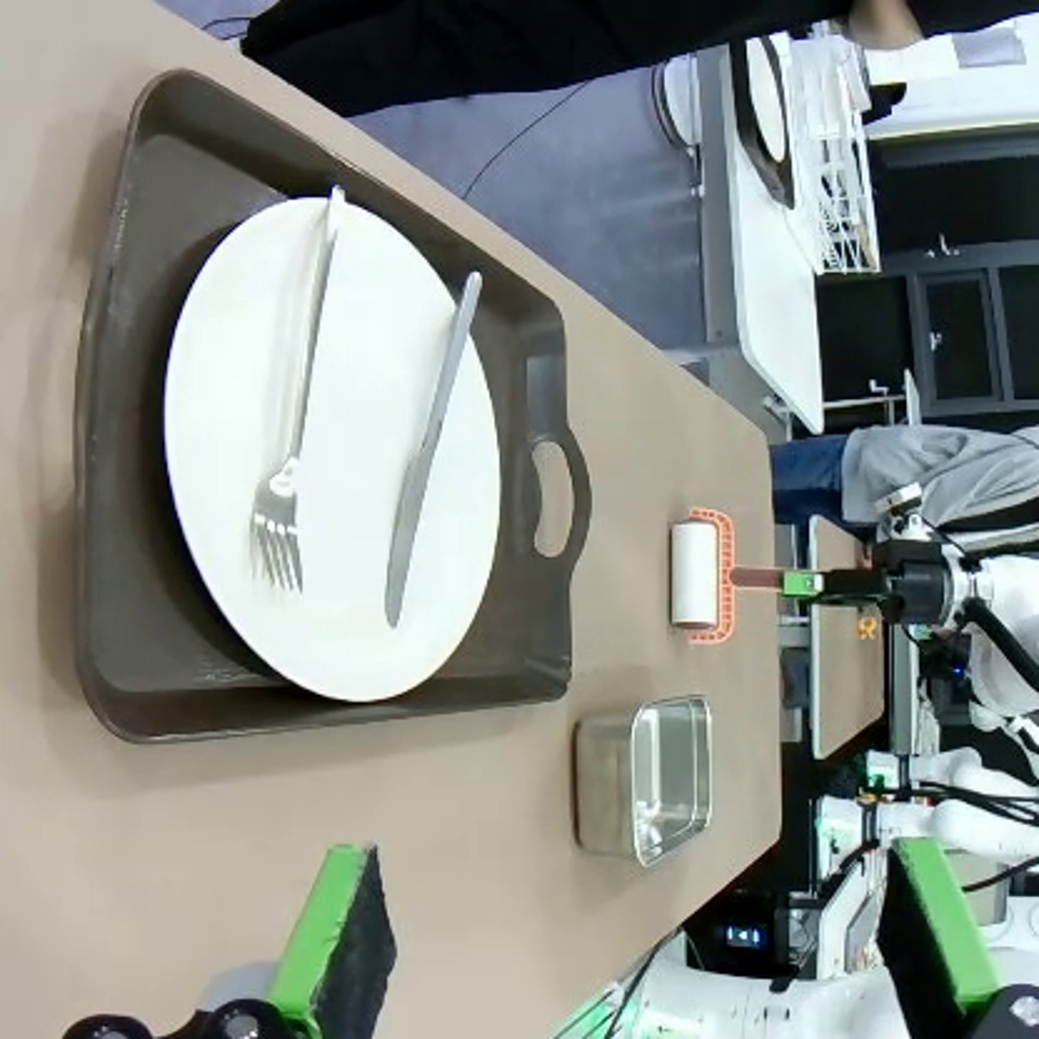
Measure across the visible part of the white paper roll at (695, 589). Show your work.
True span ≈ 10.6 cm
Endpoints: (695, 520), (695, 628)
Span in the image = 628 − 520 = 108 px
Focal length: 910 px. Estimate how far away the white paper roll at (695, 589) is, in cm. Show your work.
Depth = focal length × true span / span in the image = 910 × 10.6 / 108 = 89.3 cm
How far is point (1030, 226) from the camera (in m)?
4.047
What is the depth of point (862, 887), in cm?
251.9
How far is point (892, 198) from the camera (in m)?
4.350
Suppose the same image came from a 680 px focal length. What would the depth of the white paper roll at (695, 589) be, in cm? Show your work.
Depth = focal length × true span / span in the image = 680 × 10.6 / 108 = 66.7 cm
